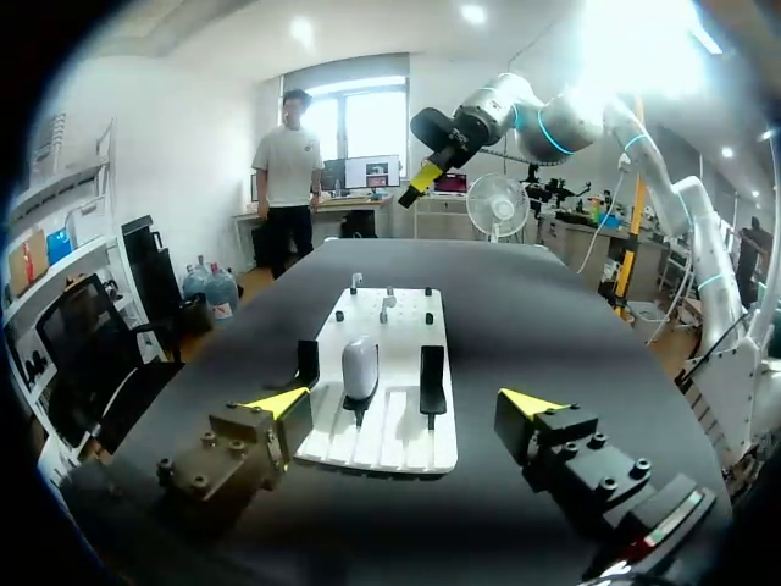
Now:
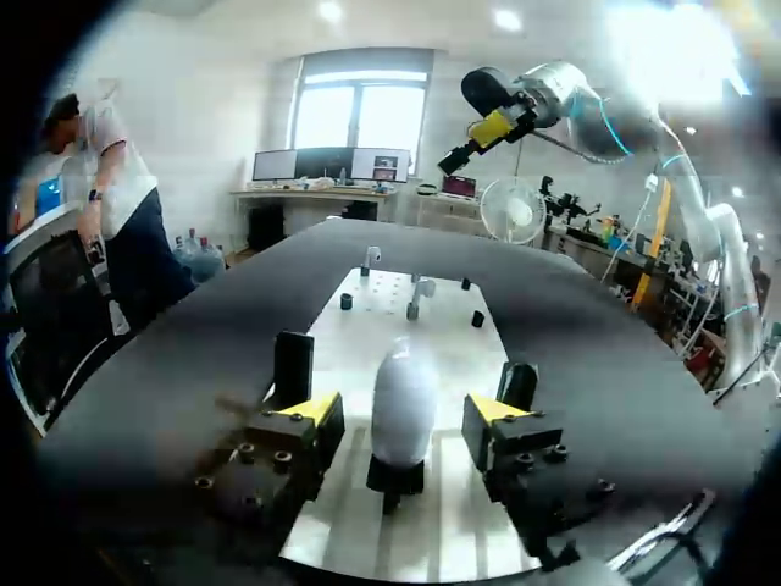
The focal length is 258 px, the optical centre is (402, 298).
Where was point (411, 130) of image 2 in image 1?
[398, 134]
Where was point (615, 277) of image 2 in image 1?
[610, 254]
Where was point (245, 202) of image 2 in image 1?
[247, 223]
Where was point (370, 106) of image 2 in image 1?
[355, 116]
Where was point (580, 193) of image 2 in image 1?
[565, 176]
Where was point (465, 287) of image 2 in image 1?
[428, 293]
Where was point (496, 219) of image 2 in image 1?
[481, 215]
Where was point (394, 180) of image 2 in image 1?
[387, 185]
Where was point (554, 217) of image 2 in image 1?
[543, 204]
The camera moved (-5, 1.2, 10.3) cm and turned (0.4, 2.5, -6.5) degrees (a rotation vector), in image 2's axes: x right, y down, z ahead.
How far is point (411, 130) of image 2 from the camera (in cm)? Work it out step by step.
In image 1: (398, 134)
Lens distortion: too large to triangulate
Depth by eye ≈ 244.4 cm
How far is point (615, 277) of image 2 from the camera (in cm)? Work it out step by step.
In image 1: (610, 254)
Lens distortion: too large to triangulate
Depth by eye ≈ 130.5 cm
